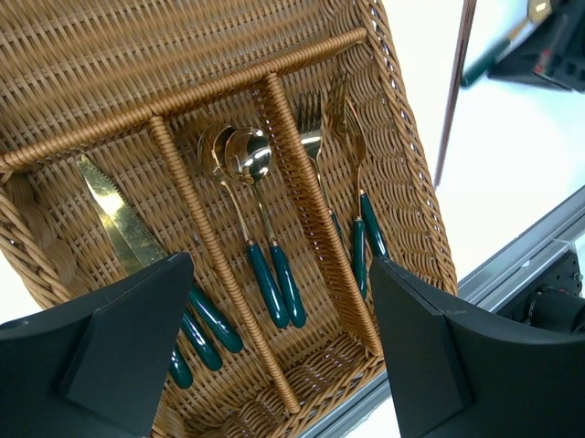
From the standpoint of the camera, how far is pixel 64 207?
0.810ft

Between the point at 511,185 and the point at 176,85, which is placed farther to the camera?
the point at 511,185

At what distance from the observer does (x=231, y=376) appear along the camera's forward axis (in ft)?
1.05

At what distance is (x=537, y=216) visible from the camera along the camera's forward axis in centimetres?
48.5

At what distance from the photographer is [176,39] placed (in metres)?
0.26

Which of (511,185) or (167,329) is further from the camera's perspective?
(511,185)

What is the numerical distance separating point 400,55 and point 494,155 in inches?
7.06

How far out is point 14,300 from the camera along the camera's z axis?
24.8cm

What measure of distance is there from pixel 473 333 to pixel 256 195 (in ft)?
0.81

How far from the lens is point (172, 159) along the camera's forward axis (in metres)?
0.23

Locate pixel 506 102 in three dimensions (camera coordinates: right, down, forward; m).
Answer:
(0.258, -0.144, 0.428)

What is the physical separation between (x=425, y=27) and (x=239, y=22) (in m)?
0.20

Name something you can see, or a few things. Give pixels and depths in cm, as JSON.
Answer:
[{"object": "tray", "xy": [411, 182], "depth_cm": 31.6}]

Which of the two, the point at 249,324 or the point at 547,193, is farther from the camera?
the point at 547,193

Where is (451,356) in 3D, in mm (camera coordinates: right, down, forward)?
(33, 28, 74)

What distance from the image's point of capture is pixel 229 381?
1.050 feet

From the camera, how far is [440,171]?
0.40 metres

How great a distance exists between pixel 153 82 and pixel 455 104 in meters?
0.31
